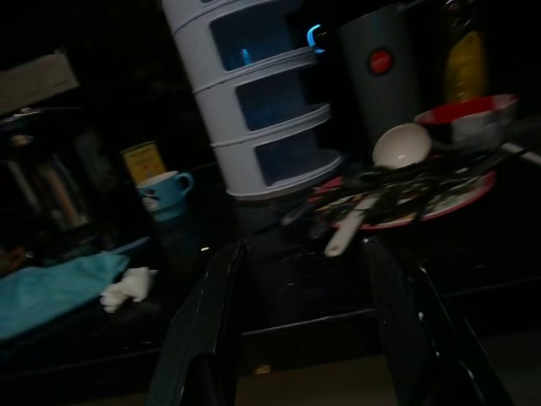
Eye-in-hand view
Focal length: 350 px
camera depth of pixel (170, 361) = 0.064 meters
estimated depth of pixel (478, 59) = 0.666 meters
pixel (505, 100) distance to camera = 0.486 meters
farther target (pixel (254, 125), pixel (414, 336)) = pixel (254, 125)
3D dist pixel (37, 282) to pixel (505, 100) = 0.718 meters
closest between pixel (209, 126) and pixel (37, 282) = pixel (37, 282)
